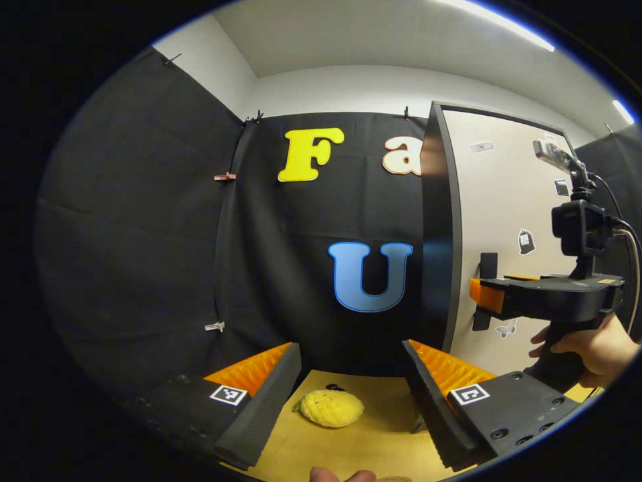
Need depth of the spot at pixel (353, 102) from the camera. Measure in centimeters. 96.0 centimeters.
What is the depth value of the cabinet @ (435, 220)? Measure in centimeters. 44.0 centimeters.
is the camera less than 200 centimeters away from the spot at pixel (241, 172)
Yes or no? Yes.
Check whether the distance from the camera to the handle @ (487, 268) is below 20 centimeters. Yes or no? No.
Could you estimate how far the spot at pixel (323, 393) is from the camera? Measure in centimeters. 49.7 centimeters.
